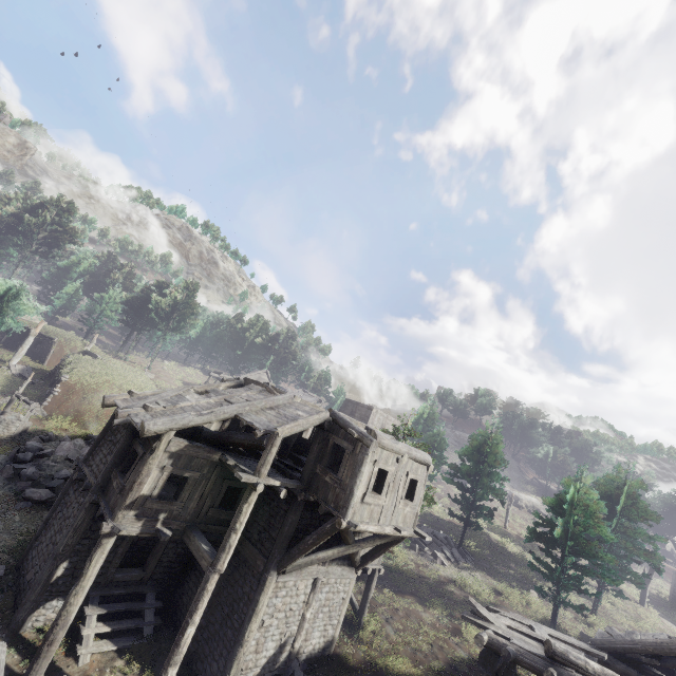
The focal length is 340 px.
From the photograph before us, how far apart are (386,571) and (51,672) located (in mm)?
17689

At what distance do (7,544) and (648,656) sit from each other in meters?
24.3

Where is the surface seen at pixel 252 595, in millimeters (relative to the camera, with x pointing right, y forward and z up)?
(-2983, 11859, -9024)

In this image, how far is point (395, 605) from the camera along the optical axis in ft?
60.2

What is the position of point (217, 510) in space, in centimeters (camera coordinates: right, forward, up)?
(-465, 1301, -665)

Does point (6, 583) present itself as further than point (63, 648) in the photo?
Yes

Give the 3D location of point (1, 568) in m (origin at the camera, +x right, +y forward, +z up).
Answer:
(-12.06, 12.12, -8.27)

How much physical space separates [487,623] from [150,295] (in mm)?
47152

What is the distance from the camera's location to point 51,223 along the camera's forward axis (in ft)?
161

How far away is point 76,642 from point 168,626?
312 centimetres

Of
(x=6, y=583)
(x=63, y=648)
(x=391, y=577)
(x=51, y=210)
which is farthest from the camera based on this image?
(x=51, y=210)

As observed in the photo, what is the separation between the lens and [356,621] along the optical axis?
52.9ft

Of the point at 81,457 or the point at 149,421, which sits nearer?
the point at 149,421

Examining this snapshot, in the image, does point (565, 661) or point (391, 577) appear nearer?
point (565, 661)

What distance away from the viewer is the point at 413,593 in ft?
66.1

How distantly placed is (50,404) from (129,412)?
56.2 ft

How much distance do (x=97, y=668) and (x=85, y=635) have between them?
108cm

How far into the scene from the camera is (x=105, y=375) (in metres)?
27.3

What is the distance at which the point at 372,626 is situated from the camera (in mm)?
15789

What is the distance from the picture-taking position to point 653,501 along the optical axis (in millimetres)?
65250

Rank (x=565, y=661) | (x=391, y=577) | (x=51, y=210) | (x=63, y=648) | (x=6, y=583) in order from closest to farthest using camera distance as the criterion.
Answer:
(x=565, y=661), (x=63, y=648), (x=6, y=583), (x=391, y=577), (x=51, y=210)

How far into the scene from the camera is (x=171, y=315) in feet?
157

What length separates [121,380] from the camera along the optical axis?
93.2ft
